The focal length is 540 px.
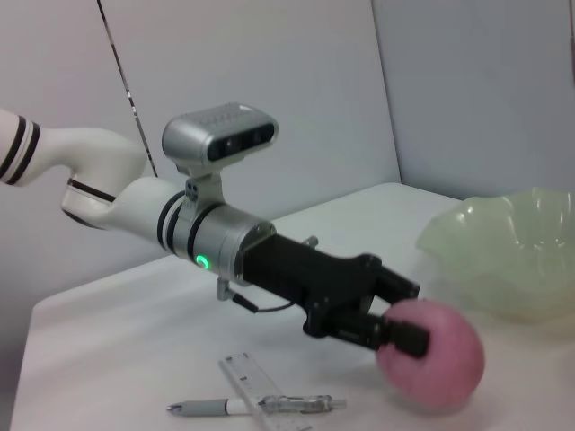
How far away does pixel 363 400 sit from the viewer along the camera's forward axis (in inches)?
16.45

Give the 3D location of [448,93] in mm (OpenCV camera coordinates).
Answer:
(215, -171, 759)

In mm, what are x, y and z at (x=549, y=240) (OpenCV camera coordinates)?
(267, 25, 575)

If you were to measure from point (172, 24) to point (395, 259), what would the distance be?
1.497 feet

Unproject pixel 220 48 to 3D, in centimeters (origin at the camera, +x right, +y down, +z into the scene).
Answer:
(-10.8, -24.8, 80.7)

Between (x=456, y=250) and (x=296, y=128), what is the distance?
391 millimetres

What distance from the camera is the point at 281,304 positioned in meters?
0.597

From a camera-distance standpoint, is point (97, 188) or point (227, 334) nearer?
point (97, 188)

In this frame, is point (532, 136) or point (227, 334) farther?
point (532, 136)

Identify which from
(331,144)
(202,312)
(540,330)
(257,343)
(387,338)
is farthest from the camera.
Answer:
(331,144)

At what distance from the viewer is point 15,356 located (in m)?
0.802

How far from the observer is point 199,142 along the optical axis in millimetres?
388

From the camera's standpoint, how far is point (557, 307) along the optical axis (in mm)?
452

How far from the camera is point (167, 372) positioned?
519 millimetres

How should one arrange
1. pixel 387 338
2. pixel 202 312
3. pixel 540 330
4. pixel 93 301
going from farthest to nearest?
pixel 93 301 → pixel 202 312 → pixel 540 330 → pixel 387 338

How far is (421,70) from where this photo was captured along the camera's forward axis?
801 mm

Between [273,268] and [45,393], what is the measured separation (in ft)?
0.960

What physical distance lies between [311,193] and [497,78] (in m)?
0.356

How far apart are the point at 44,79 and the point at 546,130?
25.03 inches

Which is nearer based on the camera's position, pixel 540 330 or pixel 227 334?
pixel 540 330

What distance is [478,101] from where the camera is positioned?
706 mm

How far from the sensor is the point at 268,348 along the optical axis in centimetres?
51.8

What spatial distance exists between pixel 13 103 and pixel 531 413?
702 mm
